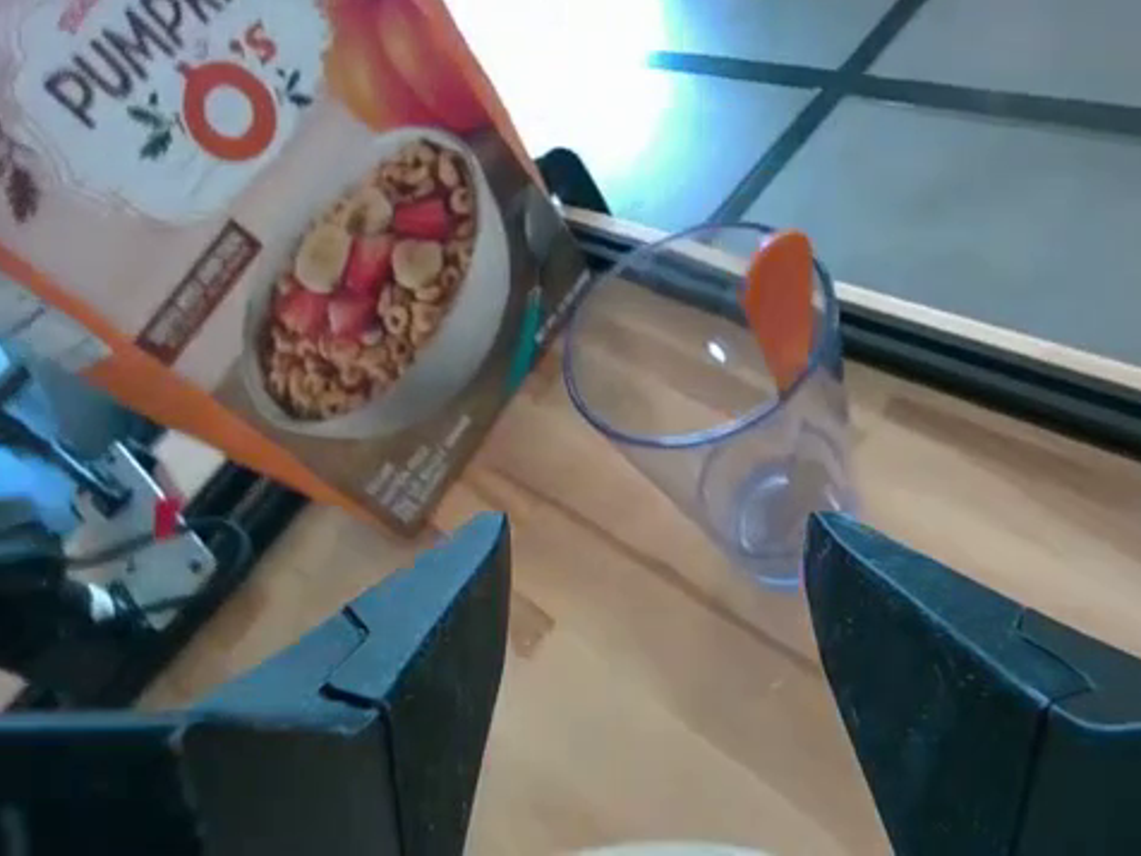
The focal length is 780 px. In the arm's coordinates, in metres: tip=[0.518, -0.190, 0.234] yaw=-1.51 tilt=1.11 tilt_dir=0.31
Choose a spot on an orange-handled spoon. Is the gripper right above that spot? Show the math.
Orange-handled spoon: pixel (780, 300)
Spot straight below the gripper: (921, 854)
Error right in the picture ≈ 0.017 m (measured parallel to the ground, though from here the point appears left of the landing spot)
Error up in the picture ≈ 0.079 m
Picture right, in the arm's axes = (cos(yaw), sin(yaw)) = (cos(-1.51), sin(-1.51)) = (0.061, -0.998)
Picture up, in the arm's axes = (-sin(yaw), cos(yaw)) = (0.998, 0.061)
Move = error right × picture right + error up × picture up = 0.017 × (0.061, -0.998) + 0.079 × (0.998, 0.061) = (0.080, -0.012) m
New position = tip + move = (0.518, -0.190) + (0.080, -0.012) = (0.598, -0.202) m
Length of the move = √(0.080² + (-0.012)²) = 0.081 m
Lined up (within 0.02 m)? 0.081 ≥ 0.02, so no
